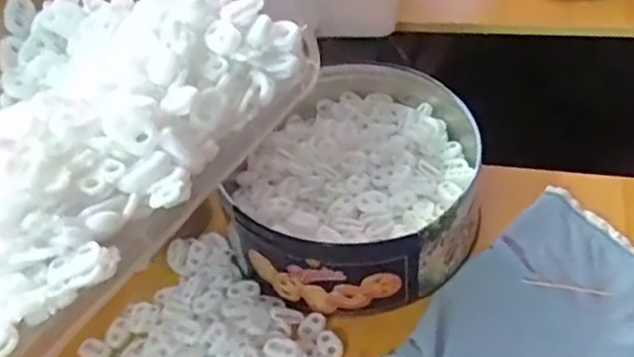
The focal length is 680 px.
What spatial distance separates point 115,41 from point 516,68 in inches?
28.82

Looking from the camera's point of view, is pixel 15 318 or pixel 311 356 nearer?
pixel 15 318

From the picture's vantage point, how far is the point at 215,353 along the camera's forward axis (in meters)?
0.429

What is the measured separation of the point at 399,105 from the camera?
21.31 inches

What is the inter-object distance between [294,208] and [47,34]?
20.1cm

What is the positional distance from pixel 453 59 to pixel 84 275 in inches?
32.54

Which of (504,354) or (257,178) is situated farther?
(257,178)

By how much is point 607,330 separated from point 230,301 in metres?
0.245

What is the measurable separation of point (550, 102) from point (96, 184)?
2.703 feet

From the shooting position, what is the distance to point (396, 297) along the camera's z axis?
0.446 metres

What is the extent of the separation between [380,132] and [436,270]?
0.421 ft

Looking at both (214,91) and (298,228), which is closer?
(214,91)

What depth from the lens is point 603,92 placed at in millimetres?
1010

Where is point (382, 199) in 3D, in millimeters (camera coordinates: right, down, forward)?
(47, 15, 485)

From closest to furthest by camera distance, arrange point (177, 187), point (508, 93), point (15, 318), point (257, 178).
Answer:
point (15, 318)
point (177, 187)
point (257, 178)
point (508, 93)

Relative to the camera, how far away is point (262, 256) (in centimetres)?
44.7

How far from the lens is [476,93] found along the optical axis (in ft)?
3.241

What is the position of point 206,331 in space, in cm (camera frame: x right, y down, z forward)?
(-7.0, 9.8, 44.1)

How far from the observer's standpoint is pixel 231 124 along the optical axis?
311 mm

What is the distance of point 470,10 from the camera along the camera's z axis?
93.9 cm

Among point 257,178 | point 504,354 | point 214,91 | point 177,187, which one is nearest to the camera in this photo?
point 177,187

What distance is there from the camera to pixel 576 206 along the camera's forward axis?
0.492m

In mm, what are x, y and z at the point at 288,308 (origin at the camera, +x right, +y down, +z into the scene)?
(-19, 87, 457)
